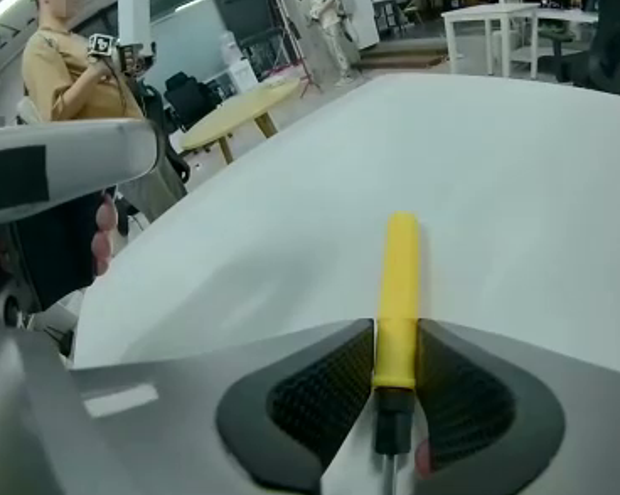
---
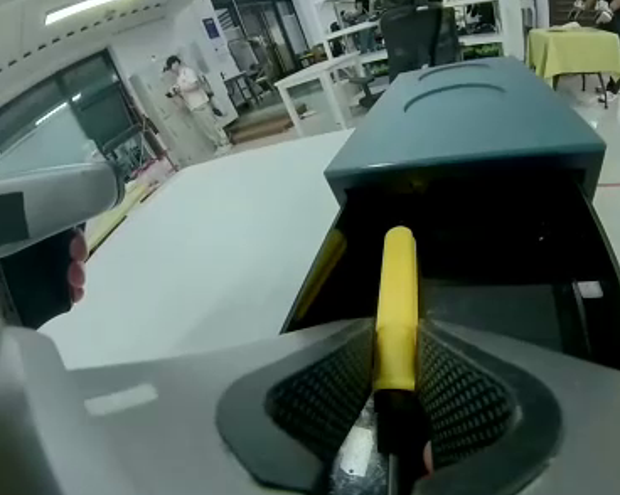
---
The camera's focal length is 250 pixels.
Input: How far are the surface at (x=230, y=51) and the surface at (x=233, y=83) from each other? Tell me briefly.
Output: It comes to 0.69 metres.
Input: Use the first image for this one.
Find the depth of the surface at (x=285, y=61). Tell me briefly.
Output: Its depth is about 3.76 metres.
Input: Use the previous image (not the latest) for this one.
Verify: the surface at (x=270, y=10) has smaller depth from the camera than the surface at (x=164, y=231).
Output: No.
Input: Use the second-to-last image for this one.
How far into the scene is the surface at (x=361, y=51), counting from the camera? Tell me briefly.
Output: Close to 3.64 metres.
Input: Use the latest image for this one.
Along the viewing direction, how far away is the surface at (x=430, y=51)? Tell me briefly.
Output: Maybe 1.15 metres.
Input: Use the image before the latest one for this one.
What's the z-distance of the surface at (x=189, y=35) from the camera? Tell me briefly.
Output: I'd say 3.13 metres.
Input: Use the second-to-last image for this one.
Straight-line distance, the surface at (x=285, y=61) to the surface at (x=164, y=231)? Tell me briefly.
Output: They're about 4.64 metres apart.
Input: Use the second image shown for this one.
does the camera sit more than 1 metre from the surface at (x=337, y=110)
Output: Yes.
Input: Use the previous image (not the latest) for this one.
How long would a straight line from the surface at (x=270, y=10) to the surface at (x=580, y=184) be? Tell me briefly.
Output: 4.99 metres or so.
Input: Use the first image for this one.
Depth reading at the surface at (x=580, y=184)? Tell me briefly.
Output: It's 0.11 metres away.
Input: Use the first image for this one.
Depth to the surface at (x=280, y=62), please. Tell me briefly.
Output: About 3.76 metres from the camera.
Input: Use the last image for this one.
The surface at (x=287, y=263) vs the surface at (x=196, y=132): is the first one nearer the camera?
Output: Yes.
